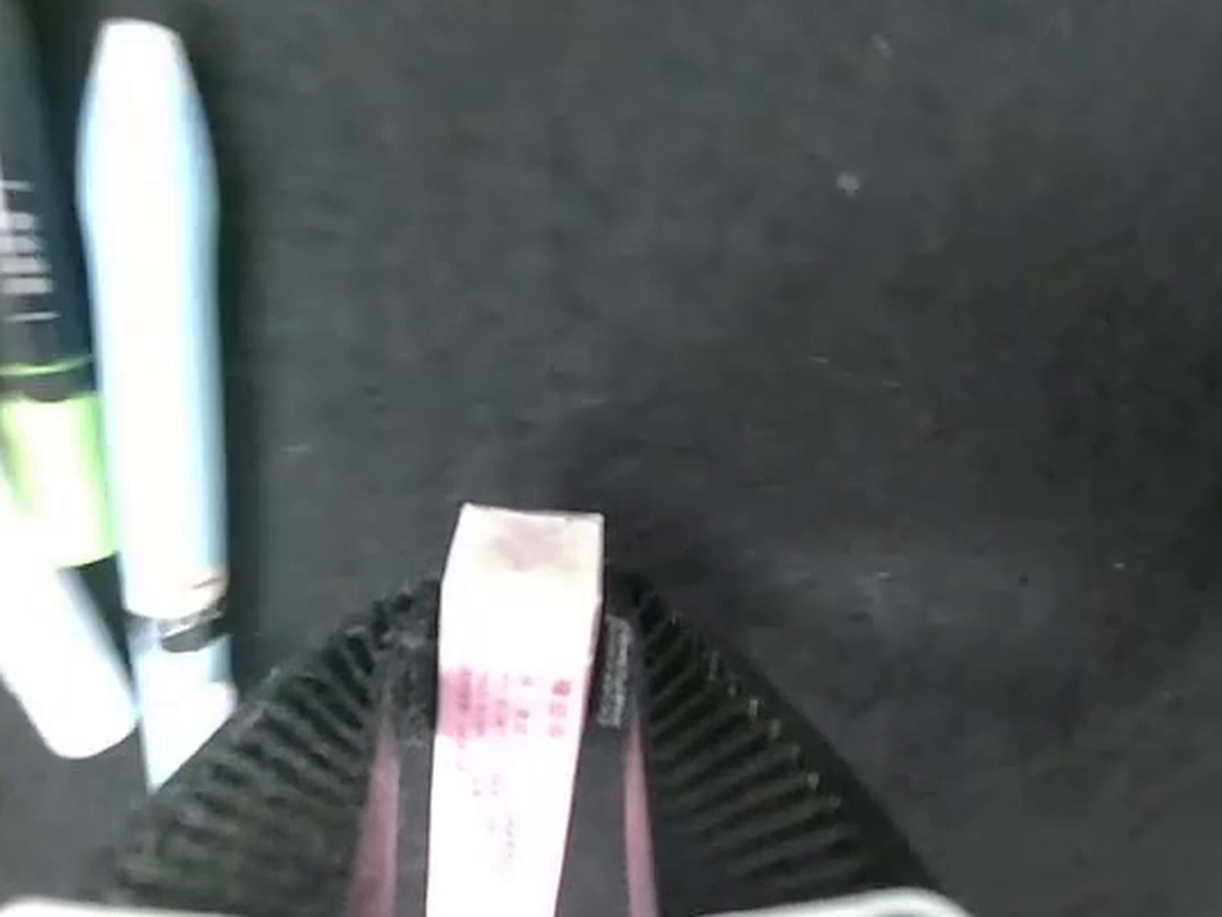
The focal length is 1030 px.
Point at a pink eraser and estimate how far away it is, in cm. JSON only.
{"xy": [523, 573], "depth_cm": 11.6}
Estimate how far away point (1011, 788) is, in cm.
15.1
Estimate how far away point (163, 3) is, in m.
0.109
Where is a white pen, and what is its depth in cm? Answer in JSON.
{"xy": [149, 185], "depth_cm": 11.5}
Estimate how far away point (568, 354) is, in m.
0.124
